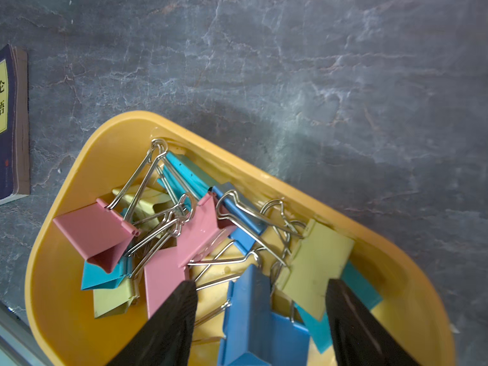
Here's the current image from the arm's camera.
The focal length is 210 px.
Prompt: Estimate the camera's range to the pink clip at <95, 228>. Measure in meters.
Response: ~0.156 meters

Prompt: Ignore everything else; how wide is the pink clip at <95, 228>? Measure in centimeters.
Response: ~4.8 centimeters

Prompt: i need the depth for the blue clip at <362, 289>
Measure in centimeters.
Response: ~14.0 centimeters

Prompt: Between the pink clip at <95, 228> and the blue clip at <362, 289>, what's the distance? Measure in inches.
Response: ~7.5 inches

